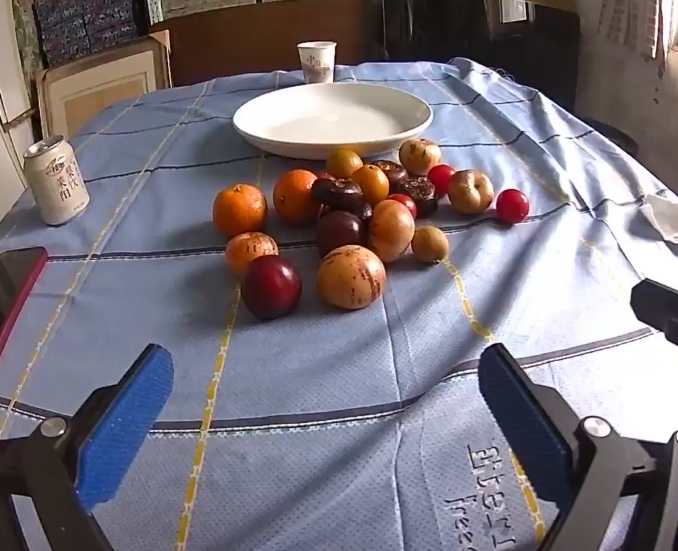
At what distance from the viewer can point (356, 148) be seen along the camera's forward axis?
368mm

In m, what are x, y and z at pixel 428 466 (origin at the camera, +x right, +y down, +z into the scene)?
(0.041, 0.087, 0.152)

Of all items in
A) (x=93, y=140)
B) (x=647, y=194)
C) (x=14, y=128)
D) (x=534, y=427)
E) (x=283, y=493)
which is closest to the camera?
(x=534, y=427)

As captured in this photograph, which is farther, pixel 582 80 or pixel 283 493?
pixel 582 80

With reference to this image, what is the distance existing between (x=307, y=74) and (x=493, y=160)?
0.41m

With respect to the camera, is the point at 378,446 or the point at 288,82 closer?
the point at 378,446

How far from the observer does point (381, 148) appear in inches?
15.06

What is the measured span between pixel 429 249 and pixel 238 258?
0.14 metres

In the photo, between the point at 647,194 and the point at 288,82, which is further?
the point at 288,82

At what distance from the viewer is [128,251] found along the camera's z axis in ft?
1.00

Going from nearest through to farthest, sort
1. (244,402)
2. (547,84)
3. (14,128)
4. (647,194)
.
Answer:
1. (244,402)
2. (647,194)
3. (14,128)
4. (547,84)

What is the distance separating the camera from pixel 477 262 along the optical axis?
277mm

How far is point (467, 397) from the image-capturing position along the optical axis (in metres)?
0.17

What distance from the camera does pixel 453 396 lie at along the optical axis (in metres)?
0.17

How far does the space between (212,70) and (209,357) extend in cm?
143.9

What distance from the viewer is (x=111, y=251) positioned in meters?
0.31

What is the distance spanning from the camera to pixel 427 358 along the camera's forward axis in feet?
0.68

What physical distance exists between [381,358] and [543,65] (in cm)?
174.0

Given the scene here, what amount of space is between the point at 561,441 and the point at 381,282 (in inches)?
7.11

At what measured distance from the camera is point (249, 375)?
0.21 metres

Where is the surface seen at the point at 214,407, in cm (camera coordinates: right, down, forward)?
(-6.7, 7.3, 18.8)

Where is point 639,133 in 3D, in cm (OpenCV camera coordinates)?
(132.9, -58.0, 116.8)

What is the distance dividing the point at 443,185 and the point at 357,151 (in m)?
0.10
